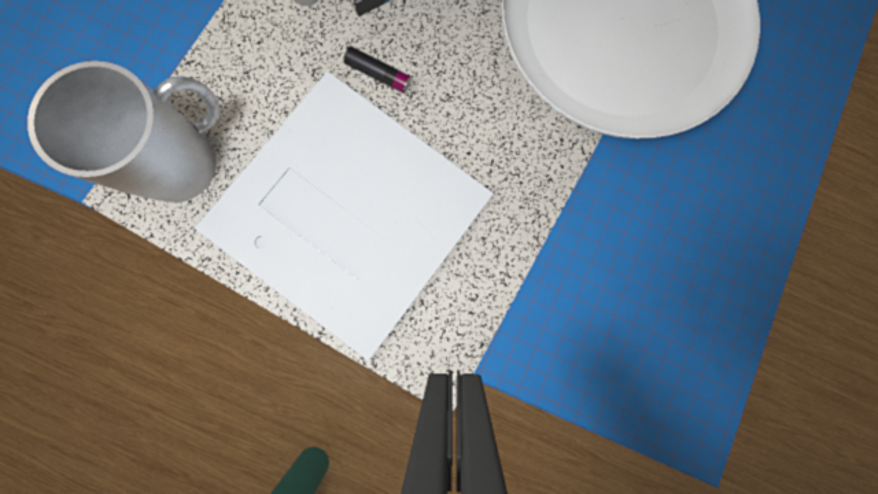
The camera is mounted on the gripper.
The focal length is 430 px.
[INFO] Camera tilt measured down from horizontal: 83°
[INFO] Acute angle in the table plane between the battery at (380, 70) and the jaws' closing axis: 26°
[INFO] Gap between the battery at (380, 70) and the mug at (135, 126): 11.9 cm
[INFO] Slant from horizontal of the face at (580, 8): 0°
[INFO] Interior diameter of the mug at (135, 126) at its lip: 7.6 cm
